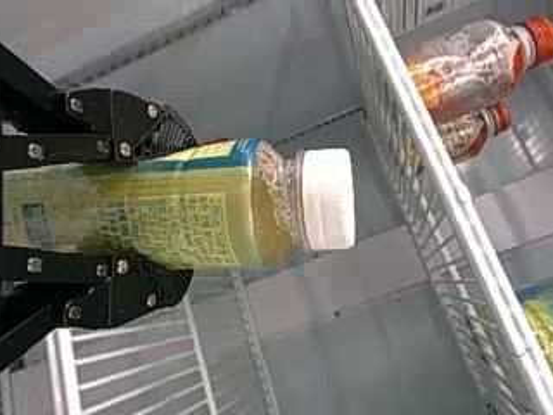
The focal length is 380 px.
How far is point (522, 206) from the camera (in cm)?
51.8
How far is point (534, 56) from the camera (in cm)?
29.4
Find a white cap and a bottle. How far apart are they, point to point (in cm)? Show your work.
White cap: pixel (327, 194), depth ≈ 13.9 cm
Bottle: pixel (215, 206), depth ≈ 13.8 cm
Offset across the image ≈ 4.1 cm
Depth offset = 13.9 − 13.8 = 0.1 cm
Straight-line distance = √(offset across the image² + depth offset²) = √(4.1² + 0.1²) = 4.1 cm
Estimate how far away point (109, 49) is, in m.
0.330
